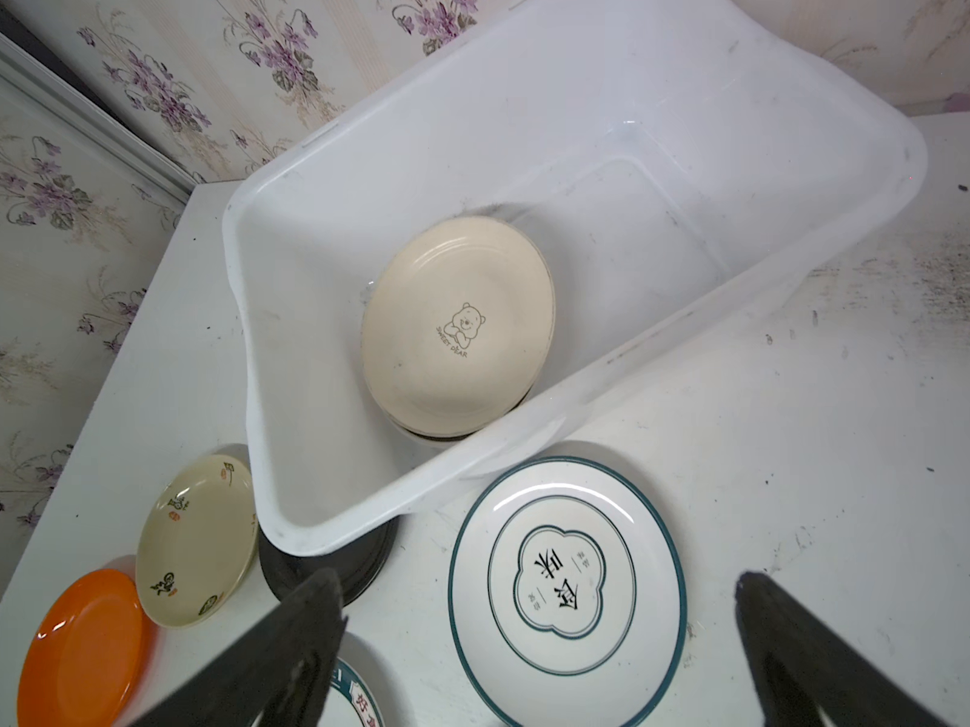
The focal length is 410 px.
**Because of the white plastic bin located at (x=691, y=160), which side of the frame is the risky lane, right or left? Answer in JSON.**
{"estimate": "right"}

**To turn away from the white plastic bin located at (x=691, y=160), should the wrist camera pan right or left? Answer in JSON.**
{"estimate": "left"}

